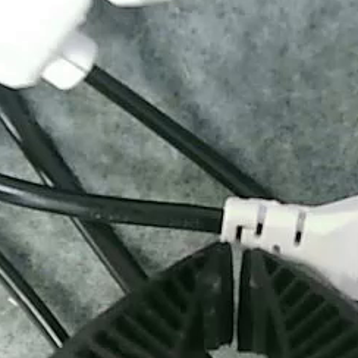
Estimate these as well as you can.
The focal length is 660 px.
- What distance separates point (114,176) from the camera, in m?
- It's roughly 0.131 metres from the lens.
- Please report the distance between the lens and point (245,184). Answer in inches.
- The depth is 5.0 inches.
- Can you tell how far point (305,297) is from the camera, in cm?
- Its depth is about 10.5 centimetres.
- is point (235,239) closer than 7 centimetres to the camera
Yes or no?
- No.
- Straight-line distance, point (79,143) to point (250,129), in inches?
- The distance is about 1.3 inches.
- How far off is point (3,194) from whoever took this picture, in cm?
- Maybe 12.5 centimetres.
